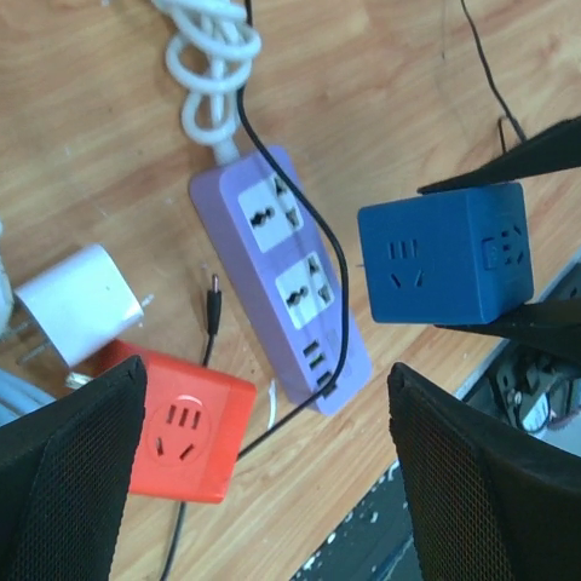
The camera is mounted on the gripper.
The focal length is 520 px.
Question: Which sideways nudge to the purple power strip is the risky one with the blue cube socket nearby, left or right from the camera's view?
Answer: Right

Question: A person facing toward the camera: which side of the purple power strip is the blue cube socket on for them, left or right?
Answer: Left

